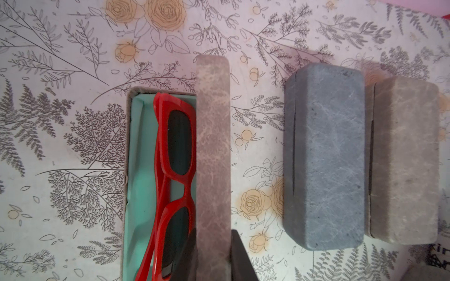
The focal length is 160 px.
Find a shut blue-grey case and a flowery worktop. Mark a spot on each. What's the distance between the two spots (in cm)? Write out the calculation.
Shut blue-grey case: pixel (326, 155), depth: about 14.4 cm
Flowery worktop: pixel (73, 61), depth: about 14.5 cm
Offset across the image: about 24.8 cm
Depth offset = 14.5 - 14.4 = 0.1 cm
Total distance = sqrt(offset across the image^2 + depth offset^2) = sqrt(24.8^2 + 0.1^2) = 24.8 cm
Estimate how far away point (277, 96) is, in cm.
17.6
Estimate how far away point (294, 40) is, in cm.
18.2
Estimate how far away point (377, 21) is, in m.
0.20
